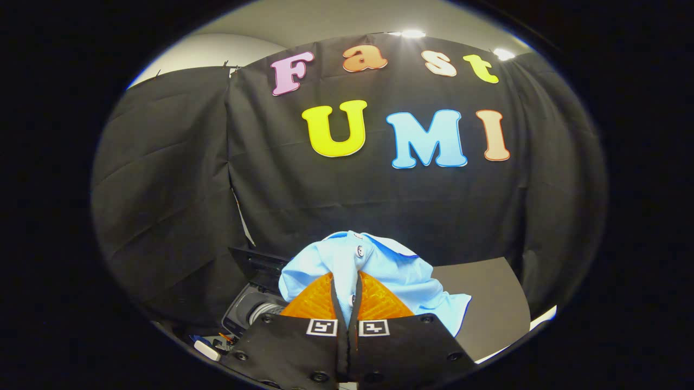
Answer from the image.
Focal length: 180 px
What distance separates point (462, 147) from the camera in millimetres? Number only.
689

Check whether the distance from the camera to point (220, 266) exceeds 500mm.
yes

What's the distance to point (239, 158) from the camera position in millimetres? Number only.
846

What is the Euclidean distance between point (425, 142) and point (239, 158) in millimetres? Number only.
998

Estimate depth: point (258, 190). [millimetres] Number only.
919

Range to point (498, 224) in millimetres? Number only.
738

